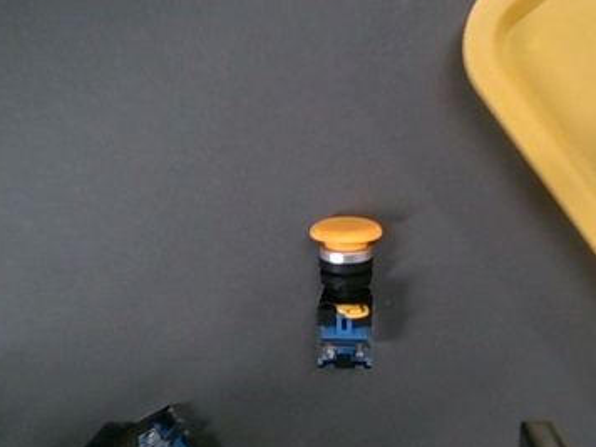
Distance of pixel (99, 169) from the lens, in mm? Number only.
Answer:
379
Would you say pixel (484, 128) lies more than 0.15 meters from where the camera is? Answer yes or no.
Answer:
Yes.
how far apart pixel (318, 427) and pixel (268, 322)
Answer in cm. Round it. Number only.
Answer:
7
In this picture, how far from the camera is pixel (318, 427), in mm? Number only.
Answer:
401
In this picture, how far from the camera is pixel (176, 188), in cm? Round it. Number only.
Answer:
38
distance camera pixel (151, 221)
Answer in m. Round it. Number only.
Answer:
0.38
